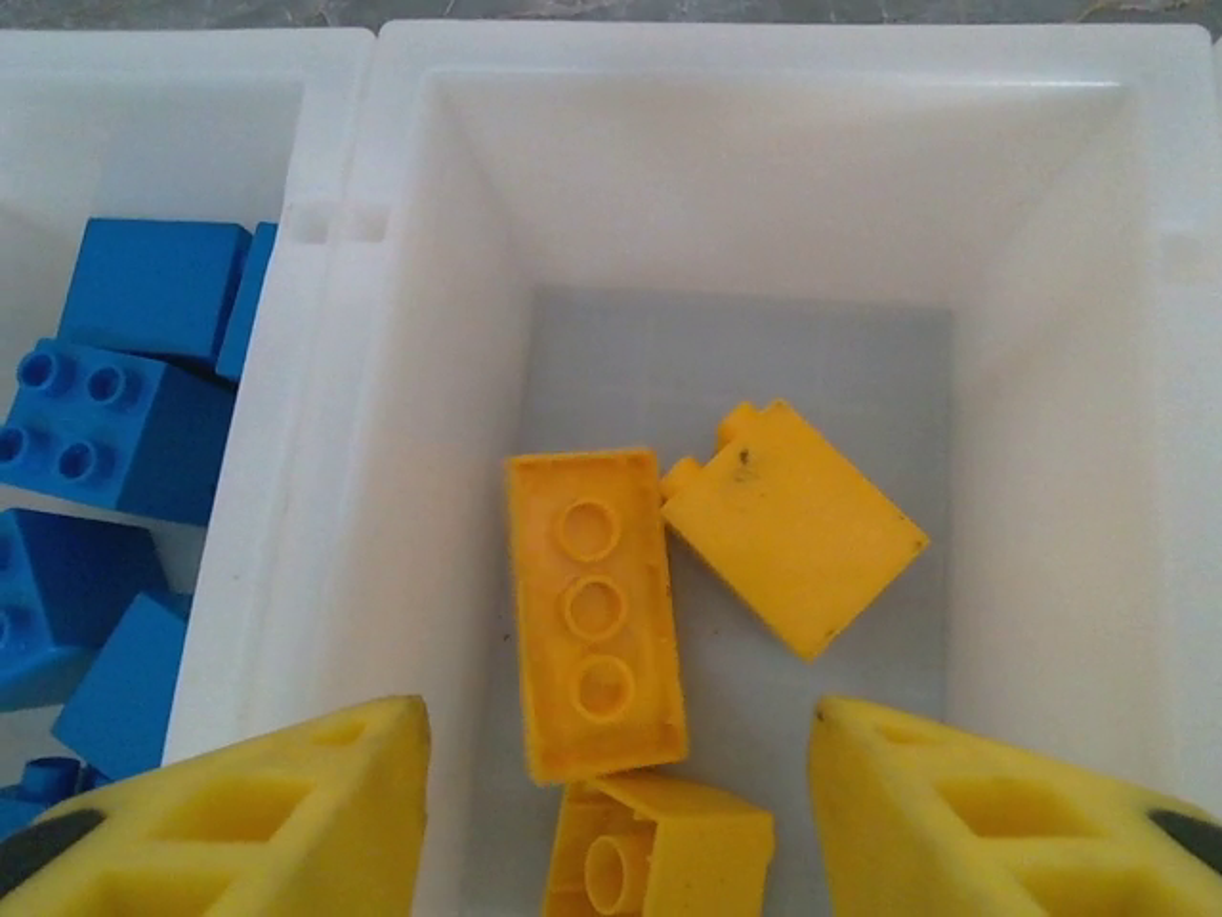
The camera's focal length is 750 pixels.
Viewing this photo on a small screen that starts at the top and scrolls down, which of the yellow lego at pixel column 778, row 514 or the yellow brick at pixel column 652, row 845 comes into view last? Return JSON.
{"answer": "the yellow brick"}

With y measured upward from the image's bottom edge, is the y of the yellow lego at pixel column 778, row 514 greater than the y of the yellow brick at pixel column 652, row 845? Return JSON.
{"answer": "yes"}

